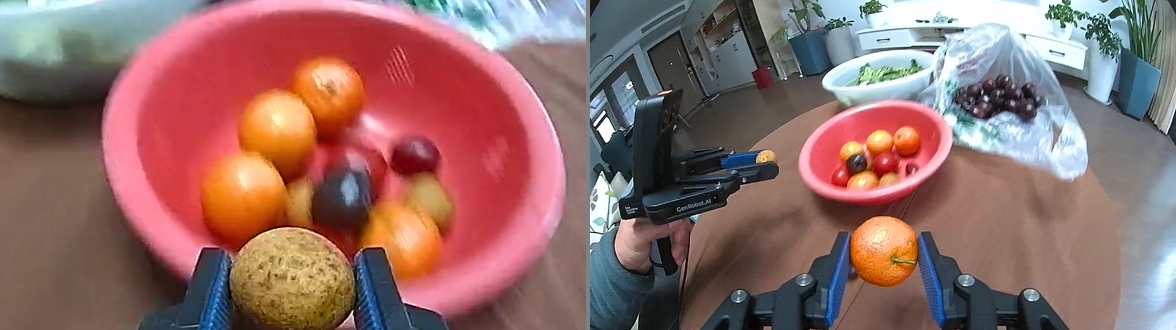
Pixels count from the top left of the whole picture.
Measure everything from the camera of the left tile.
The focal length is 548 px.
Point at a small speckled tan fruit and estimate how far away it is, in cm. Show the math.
Location: (293, 284)
Endpoints: (230, 281), (354, 281)
Span in pixels = 354 - 230 = 124 px
Physical span ≈ 2.6 cm
Distance from the camera = focal length × physical span / span in pixels = 548 × 2.6 / 124 = 11.5 cm
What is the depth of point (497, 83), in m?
0.26
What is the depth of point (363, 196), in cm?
21.6
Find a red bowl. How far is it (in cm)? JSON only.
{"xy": [167, 126], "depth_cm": 24.5}
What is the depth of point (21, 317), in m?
0.20
